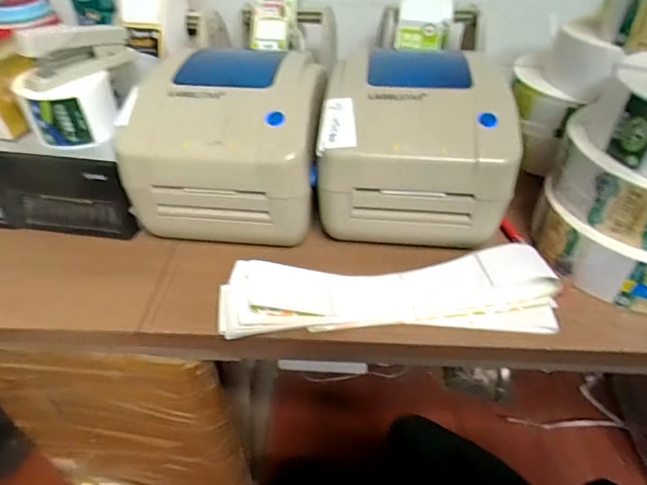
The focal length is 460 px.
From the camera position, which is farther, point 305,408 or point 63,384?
point 305,408

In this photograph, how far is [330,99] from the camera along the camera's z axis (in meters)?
0.474

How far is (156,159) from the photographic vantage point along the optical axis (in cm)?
44.9

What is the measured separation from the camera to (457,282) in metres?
0.485

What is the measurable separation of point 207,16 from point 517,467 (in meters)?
1.212

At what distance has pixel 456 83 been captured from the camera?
492 mm

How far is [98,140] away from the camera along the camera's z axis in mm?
523

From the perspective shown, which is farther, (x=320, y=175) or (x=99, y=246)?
(x=99, y=246)

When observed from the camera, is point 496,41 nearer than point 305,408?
Yes

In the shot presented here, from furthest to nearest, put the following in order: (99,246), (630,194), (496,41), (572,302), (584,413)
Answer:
(584,413)
(496,41)
(99,246)
(572,302)
(630,194)

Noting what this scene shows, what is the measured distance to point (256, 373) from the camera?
1181 mm

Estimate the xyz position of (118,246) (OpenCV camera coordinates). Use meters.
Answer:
(-0.244, 0.004, 0.545)

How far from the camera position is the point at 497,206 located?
47.3 cm

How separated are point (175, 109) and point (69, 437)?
529 millimetres

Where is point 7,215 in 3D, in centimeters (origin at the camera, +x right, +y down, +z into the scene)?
(-38.7, -3.3, 56.0)

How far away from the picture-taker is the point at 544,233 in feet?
1.711

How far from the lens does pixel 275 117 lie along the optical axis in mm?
451

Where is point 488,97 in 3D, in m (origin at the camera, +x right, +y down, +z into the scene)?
(0.167, -0.148, 0.464)

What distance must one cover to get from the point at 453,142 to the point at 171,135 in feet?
0.903

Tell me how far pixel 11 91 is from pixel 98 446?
1.695 ft

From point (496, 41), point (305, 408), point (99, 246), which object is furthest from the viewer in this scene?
point (305, 408)

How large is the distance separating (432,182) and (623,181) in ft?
0.569

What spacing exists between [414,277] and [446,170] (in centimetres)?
11.9
